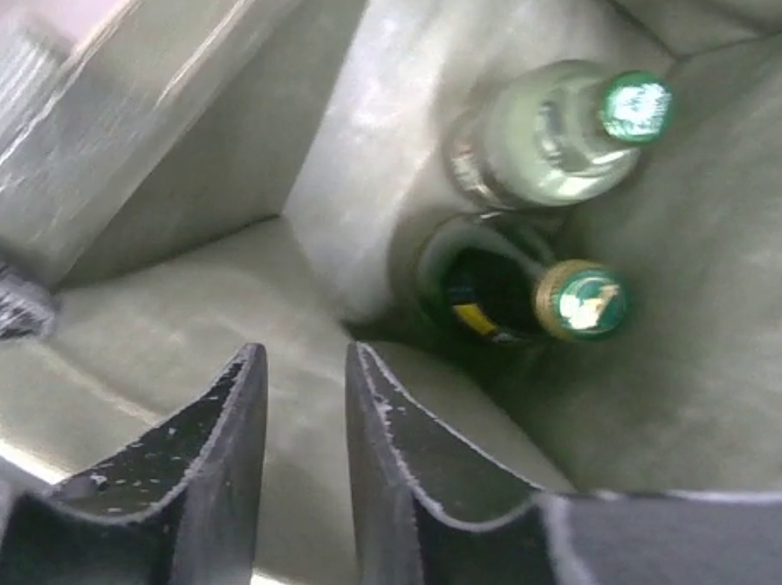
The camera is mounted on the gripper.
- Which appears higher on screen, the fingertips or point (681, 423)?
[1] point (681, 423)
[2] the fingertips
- 2
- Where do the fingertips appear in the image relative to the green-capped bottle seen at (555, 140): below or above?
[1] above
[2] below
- 2
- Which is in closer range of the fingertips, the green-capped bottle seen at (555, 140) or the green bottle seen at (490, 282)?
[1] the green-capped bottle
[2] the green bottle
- 2
